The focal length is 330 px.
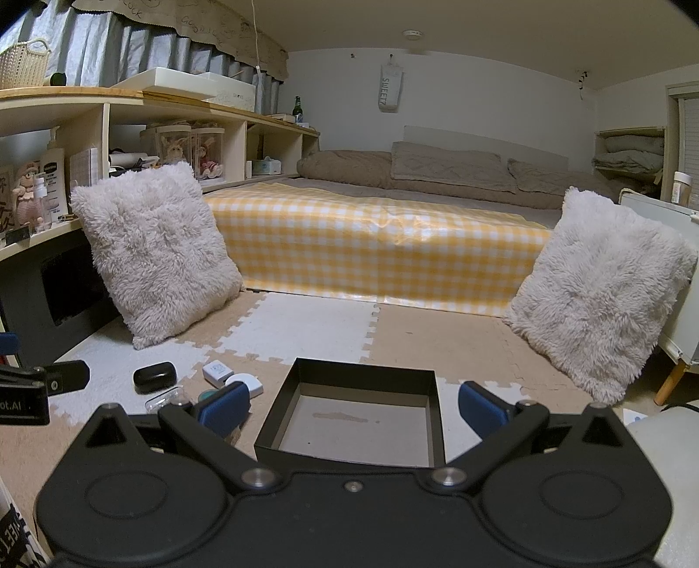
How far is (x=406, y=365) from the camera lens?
0.572 meters

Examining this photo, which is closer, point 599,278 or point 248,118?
point 599,278

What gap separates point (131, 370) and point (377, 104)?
6.723ft

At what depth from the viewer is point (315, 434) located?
1.337ft

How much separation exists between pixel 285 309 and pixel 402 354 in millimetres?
301

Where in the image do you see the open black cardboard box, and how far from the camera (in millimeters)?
(349,420), 432 millimeters

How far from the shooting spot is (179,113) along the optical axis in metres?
0.763

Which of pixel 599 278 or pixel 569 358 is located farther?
pixel 569 358

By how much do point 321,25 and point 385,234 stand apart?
1.635 m

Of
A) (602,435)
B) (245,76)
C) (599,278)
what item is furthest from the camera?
(245,76)

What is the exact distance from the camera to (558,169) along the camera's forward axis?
5.934 feet

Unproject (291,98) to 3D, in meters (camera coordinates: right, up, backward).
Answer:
(-0.461, 1.419, -1.908)

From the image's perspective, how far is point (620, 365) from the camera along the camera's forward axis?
0.439 m

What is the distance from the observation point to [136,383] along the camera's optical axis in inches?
16.78

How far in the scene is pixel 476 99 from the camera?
5.664 feet

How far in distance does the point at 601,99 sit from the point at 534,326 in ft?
7.078

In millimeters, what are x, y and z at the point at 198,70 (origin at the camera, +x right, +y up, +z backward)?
(-723, 1061, -1064)

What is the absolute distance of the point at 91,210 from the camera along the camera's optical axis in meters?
0.444
